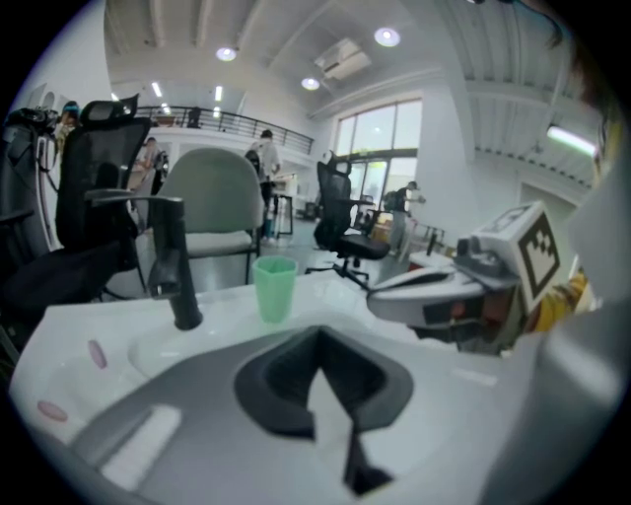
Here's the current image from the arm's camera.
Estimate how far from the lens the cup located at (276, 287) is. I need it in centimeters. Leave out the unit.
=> 19.7
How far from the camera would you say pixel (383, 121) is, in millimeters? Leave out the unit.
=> 3616
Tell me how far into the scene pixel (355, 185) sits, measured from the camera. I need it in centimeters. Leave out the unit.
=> 483.6
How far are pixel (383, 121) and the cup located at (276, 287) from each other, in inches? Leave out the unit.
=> 231.5
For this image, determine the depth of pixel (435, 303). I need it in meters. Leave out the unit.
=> 0.094
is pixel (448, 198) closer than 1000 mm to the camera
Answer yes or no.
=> No
